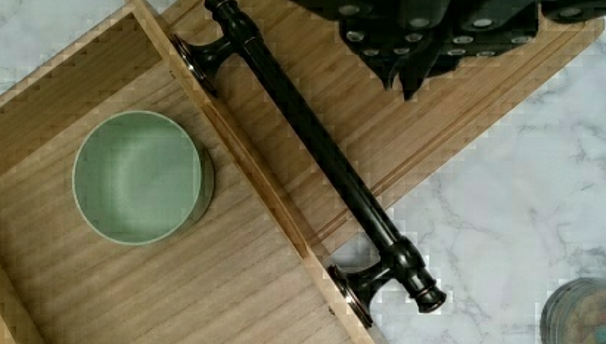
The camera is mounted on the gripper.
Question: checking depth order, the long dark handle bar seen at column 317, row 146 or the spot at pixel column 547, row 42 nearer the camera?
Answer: long dark handle bar seen at column 317, row 146

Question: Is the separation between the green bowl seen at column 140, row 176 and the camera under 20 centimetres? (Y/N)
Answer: N.

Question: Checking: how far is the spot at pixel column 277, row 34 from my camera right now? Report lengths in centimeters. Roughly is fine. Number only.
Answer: 45

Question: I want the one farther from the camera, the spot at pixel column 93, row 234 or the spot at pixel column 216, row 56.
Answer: spot at pixel column 93, row 234

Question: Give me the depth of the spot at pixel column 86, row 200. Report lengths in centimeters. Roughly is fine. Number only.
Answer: 39

